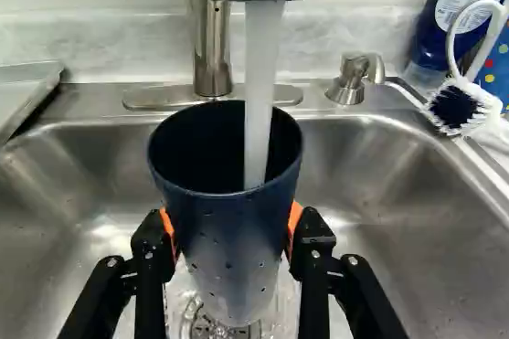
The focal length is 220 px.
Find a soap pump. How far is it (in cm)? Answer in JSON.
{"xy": [350, 82], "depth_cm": 30.2}
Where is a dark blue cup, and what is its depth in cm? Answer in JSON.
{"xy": [227, 225], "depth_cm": 8.5}
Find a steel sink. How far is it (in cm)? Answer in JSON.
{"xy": [405, 186], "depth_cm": 29.2}
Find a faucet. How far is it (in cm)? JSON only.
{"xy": [213, 46], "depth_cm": 23.4}
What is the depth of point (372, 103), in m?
0.312
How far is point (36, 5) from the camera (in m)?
0.309
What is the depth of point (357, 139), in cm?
30.2
